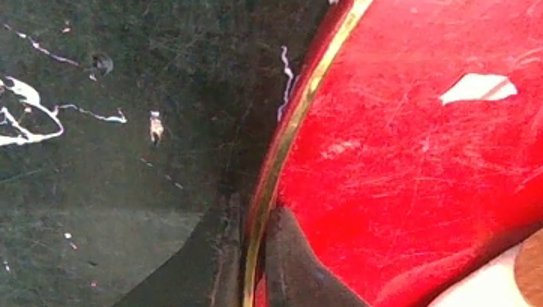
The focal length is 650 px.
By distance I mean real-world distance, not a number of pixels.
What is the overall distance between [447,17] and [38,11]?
0.250ft

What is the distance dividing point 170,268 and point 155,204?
0.050m

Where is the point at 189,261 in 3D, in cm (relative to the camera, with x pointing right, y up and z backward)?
(-1.3, -1.7, -10.5)

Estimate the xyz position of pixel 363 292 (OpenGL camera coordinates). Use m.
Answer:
(0.025, -0.037, -0.174)

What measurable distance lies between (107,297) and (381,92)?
0.091 metres

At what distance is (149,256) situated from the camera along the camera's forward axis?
6.37 inches

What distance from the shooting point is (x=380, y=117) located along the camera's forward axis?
0.137 metres

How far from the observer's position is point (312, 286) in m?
0.095

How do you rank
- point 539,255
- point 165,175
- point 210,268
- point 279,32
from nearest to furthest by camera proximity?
point 210,268, point 279,32, point 165,175, point 539,255

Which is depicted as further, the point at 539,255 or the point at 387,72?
the point at 539,255

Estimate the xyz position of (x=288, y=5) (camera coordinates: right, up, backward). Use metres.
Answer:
(0.003, 0.028, -0.120)

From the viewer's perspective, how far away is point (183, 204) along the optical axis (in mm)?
151

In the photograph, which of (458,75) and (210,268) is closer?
(210,268)

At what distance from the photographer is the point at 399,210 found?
0.512 ft

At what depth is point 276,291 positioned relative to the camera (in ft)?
0.308

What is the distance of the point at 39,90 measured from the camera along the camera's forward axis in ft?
0.413

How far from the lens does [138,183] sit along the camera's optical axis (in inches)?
5.70

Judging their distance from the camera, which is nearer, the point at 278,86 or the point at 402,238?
the point at 278,86

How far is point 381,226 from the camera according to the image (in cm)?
15.9

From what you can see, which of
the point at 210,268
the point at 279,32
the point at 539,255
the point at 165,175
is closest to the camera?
the point at 210,268

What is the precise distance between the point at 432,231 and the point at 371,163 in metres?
0.030

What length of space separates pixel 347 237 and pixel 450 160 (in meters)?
0.031

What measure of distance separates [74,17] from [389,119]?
0.067 metres
